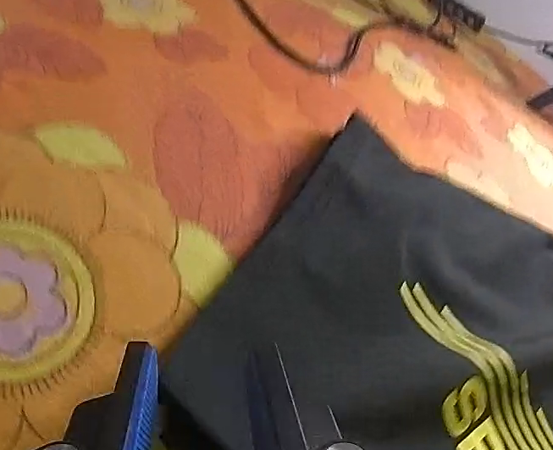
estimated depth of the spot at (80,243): 177 millimetres
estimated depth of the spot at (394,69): 370 millimetres
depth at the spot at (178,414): 152 millimetres
